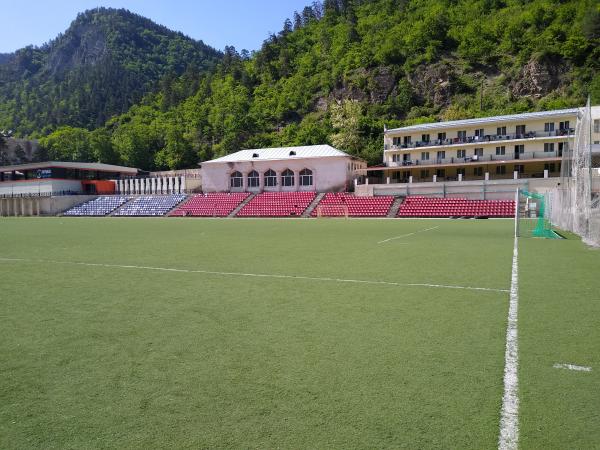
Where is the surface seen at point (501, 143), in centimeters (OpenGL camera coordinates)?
(2572, 1040, -5434)

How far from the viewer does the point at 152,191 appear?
2539 inches

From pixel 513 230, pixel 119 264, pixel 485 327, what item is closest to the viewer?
pixel 485 327

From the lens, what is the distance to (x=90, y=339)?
554 cm

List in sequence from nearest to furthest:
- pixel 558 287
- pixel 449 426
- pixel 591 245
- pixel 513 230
pixel 449 426, pixel 558 287, pixel 591 245, pixel 513 230

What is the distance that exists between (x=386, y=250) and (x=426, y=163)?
4469 centimetres

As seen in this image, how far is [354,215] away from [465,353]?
39.5 m

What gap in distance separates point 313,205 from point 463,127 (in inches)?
976

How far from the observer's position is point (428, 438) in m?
3.15

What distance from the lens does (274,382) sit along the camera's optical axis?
13.6ft

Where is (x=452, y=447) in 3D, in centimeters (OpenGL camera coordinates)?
(108, -158, -303)

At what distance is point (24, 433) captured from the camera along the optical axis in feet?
10.8

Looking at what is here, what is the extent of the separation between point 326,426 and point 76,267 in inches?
434

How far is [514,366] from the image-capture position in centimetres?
448

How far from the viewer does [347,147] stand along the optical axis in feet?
256

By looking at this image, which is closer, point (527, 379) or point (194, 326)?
point (527, 379)

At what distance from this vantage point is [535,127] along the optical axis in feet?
177

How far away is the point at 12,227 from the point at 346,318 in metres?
37.1

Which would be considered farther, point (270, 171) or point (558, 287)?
point (270, 171)

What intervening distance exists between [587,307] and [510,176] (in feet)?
174

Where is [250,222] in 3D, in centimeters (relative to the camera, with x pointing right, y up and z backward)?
(-445, 22, -3831)

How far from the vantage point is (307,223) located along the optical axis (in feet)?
117

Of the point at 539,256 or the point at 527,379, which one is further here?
the point at 539,256
